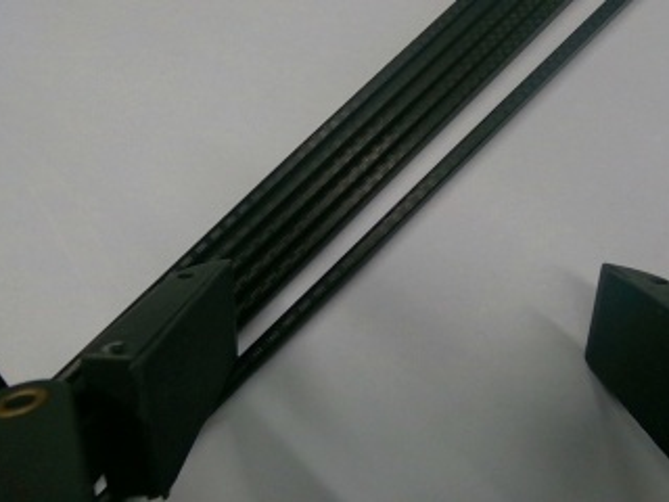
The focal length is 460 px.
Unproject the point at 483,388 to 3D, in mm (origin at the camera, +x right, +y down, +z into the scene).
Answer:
(34, 31, 101)

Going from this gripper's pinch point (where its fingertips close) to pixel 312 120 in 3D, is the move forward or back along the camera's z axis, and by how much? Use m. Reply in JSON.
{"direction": "forward", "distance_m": 0.030}

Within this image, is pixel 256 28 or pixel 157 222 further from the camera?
pixel 256 28

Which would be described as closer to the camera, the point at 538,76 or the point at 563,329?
the point at 563,329

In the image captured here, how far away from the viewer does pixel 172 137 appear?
14.2 cm

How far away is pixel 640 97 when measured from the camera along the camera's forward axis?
0.137 metres

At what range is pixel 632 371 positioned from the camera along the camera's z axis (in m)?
0.075

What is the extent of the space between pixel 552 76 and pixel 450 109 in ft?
0.130

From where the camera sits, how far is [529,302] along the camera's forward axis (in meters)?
0.109

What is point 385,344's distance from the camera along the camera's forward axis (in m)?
0.107

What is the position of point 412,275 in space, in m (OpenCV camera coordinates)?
(0.020, 0.006, 0.115)

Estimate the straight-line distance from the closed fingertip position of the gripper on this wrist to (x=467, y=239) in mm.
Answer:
22

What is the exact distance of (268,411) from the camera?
10.3 centimetres

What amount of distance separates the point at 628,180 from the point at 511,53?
0.057 meters

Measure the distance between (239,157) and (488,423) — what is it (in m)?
0.098

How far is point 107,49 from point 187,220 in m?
0.083

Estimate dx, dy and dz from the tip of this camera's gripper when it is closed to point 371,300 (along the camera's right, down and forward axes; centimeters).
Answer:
(-0.8, 0.6, 0.1)

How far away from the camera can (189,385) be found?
7.4 cm

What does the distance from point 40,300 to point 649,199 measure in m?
0.163

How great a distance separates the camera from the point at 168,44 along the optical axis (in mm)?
164

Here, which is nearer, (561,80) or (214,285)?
(214,285)

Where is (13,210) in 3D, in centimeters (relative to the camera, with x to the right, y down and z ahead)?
(-9.0, -1.1, 13.3)

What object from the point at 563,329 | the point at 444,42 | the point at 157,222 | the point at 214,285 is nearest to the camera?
the point at 214,285

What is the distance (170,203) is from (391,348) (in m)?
0.073

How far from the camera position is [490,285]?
11.2 centimetres

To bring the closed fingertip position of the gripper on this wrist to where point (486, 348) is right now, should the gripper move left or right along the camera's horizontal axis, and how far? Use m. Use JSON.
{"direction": "right", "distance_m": 0.019}

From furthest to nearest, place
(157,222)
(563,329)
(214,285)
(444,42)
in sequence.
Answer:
(444,42) > (157,222) > (563,329) > (214,285)
